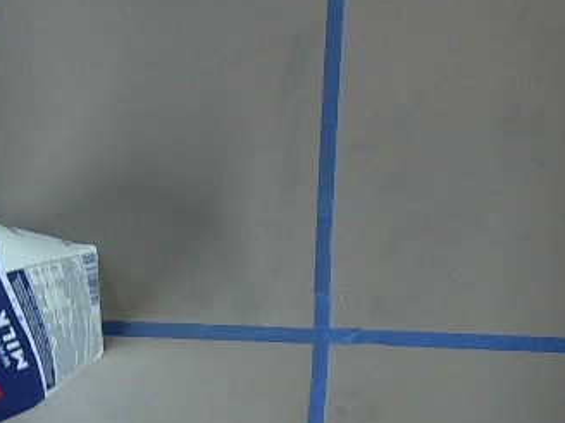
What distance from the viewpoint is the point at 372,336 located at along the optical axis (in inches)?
19.45

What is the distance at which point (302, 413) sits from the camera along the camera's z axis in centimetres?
49.8

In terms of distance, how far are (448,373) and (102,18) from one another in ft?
1.002

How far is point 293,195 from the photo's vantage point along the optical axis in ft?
1.619

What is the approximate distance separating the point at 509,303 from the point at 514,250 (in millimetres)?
34

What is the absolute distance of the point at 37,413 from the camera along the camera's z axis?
1.654ft

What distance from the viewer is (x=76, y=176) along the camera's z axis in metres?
0.498

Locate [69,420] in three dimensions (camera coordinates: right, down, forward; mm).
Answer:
(-135, 133, 503)

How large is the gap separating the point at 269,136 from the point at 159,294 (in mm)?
120

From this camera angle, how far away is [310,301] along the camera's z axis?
19.50 inches

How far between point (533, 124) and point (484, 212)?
0.200ft

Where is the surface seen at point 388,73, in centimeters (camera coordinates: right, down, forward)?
(6.5, -8.4, 48.9)

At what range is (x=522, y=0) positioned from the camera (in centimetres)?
48.4

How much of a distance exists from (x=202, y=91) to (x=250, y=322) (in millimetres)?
145

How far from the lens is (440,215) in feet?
1.610

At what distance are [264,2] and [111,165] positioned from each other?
13.6 centimetres

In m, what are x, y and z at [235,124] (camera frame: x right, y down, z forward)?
(-0.029, -0.053, 0.493)

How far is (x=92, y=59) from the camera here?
0.495 m
